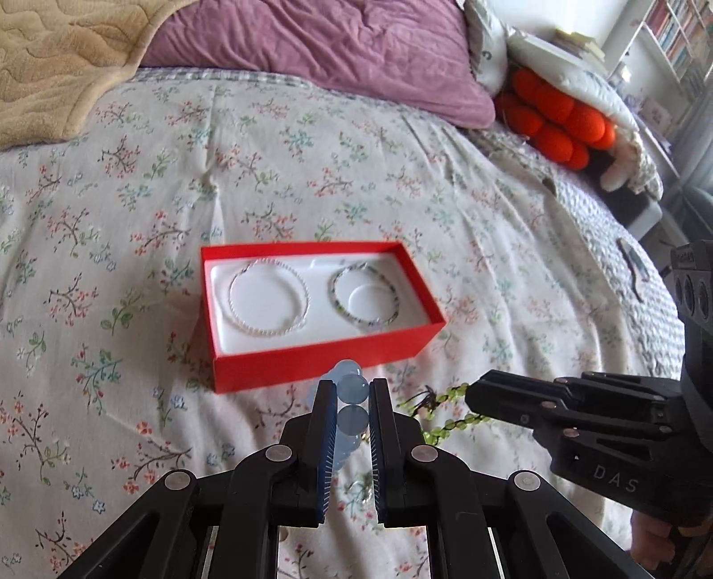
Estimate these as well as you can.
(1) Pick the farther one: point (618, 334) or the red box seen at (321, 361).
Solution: point (618, 334)
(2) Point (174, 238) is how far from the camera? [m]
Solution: 0.272 m
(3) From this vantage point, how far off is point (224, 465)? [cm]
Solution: 19.2 cm
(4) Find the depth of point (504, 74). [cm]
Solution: 69.9 cm
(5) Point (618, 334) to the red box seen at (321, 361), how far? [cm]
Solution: 46.3 cm
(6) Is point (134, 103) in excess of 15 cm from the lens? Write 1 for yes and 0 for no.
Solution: 1
